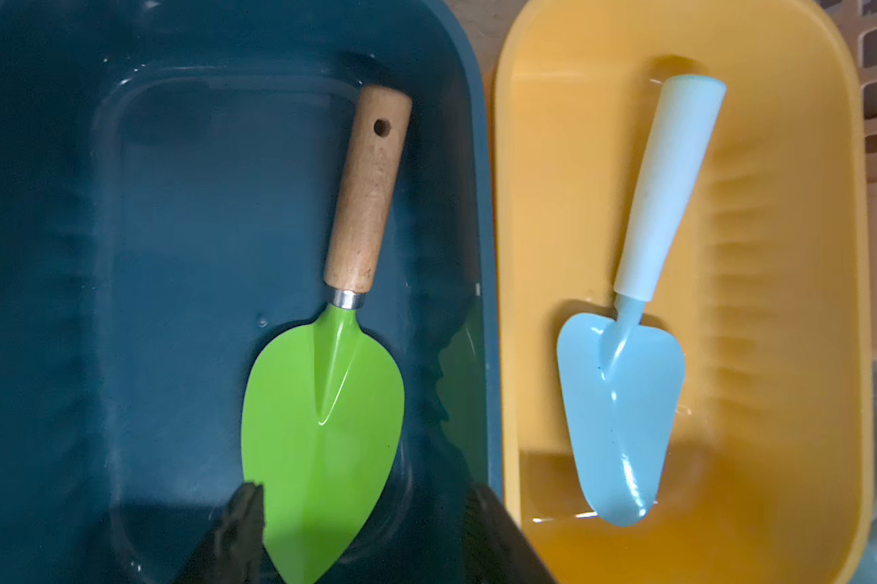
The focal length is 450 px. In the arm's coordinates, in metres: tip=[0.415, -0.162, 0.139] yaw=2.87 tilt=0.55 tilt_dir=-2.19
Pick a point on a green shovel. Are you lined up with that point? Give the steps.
Green shovel: at (325, 417)
Spot straight below the gripper: (324, 384)
Offset right in the image ≈ 0.001 m
Offset up in the image ≈ -0.013 m
Image right, in the arm's axes = (cos(yaw), sin(yaw)) = (cos(2.87), sin(2.87)) = (-0.963, 0.268)
Image up, in the arm's axes = (-sin(yaw), cos(yaw)) = (-0.268, -0.963)
Move = offset right · image right + offset up · image up = 0.001 · (-0.963, 0.268) + (-0.013) · (-0.268, -0.963) = (0.003, 0.013) m
Goal = tip + move = (0.415, -0.162) + (0.003, 0.013) = (0.418, -0.149) m
Distance to move = √(0.003² + 0.013²) = 0.013 m
Lined up (within 0.02 m)? 0.013 < 0.02, so yes
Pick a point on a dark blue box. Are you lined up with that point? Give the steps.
Dark blue box: at (23, 208)
Spot straight below the gripper: (324, 384)
Offset right in the image ≈ -0.103 m
Offset up in the image ≈ 0.066 m
Image right, in the arm's axes = (cos(yaw), sin(yaw)) = (cos(2.87), sin(2.87)) = (-0.963, 0.268)
Image up, in the arm's axes = (-sin(yaw), cos(yaw)) = (-0.268, -0.963)
Move = offset right · image right + offset up · image up = -0.103 · (-0.963, 0.268) + 0.066 · (-0.268, -0.963) = (0.082, -0.091) m
Goal = tip + move = (0.415, -0.162) + (0.082, -0.091) = (0.497, -0.253) m
Distance to move = √(0.082² + (-0.091)²) = 0.122 m
Lined up (within 0.02 m)? 0.122 ≥ 0.02, so no
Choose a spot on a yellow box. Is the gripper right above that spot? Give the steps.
Yellow box: at (793, 277)
Spot straight below the gripper: (324, 384)
Offset right in the image ≈ 0.213 m
Offset up in the image ≈ 0.043 m
Image right, in the arm's axes = (cos(yaw), sin(yaw)) = (cos(2.87), sin(2.87)) = (-0.963, 0.268)
Image up, in the arm's axes = (-sin(yaw), cos(yaw)) = (-0.268, -0.963)
Move = offset right · image right + offset up · image up = 0.213 · (-0.963, 0.268) + 0.043 · (-0.268, -0.963) = (-0.217, 0.016) m
Goal = tip + move = (0.415, -0.162) + (-0.217, 0.016) = (0.198, -0.146) m
Distance to move = √((-0.217)² + 0.016²) = 0.218 m
Lined up (within 0.02 m)? 0.218 ≥ 0.02, so no
